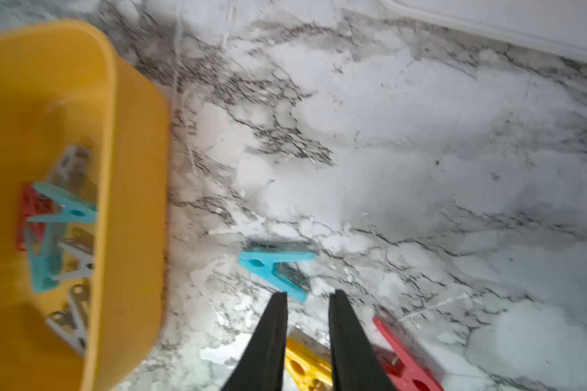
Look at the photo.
the teal clothespin @ (260, 261) offset from the gripper tips along pointing direction (cm):
6.6
the yellow clothespin @ (308, 368) depth along approach from the jaw tips (cm):
2.3
sideways offset of the white tray @ (573, 12) from fingertips (cm; use signs: + is right):
+18.5
forward gap from the gripper tips along the approach axis to the white tray @ (573, 12) (cm):
13.5
